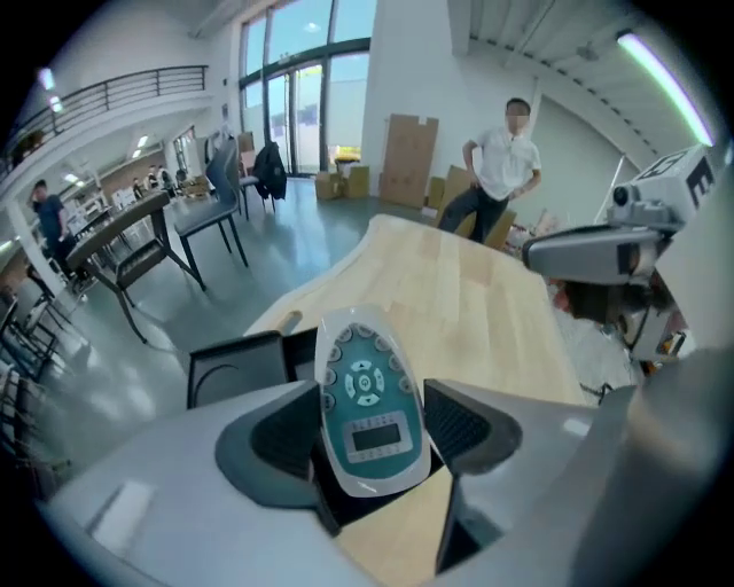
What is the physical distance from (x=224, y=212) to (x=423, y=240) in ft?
3.56

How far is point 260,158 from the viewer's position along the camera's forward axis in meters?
1.42

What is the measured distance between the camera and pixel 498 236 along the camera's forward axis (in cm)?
179.6

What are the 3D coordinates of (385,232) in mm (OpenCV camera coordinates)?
(60, -233, 609)

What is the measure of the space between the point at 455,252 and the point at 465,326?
32.2cm

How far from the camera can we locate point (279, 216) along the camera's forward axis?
1.74m

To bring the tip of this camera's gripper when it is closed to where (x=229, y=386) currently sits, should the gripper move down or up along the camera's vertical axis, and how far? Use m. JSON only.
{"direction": "down", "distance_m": 0.052}

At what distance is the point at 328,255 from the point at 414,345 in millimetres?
1137

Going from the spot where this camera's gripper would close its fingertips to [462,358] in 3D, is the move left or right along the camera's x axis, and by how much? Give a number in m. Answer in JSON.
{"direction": "right", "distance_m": 0.166}

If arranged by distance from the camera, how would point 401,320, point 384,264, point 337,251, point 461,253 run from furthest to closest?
point 337,251 → point 461,253 → point 384,264 → point 401,320

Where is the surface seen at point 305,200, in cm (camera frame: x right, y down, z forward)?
(-89.7, -135.3, 218.6)

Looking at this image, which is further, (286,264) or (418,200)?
(418,200)

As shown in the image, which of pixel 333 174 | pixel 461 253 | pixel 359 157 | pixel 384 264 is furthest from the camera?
pixel 359 157

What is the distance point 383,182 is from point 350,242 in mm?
1439

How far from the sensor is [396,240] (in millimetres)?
576

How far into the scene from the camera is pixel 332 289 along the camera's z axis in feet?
1.26

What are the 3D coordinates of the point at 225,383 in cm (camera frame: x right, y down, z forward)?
(-16.8, 10.3, 15.6)

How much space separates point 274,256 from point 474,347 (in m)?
1.35

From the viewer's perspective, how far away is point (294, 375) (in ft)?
0.73

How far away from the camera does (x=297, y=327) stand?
312mm

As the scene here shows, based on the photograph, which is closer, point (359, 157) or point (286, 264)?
point (286, 264)

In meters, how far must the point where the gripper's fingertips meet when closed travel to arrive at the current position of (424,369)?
0.20

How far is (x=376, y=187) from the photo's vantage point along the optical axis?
2461mm

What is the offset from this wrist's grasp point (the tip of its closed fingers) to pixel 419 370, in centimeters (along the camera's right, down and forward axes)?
(7.5, 7.3, 16.2)

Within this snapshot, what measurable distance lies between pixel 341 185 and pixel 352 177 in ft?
0.68

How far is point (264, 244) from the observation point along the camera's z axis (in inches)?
51.30
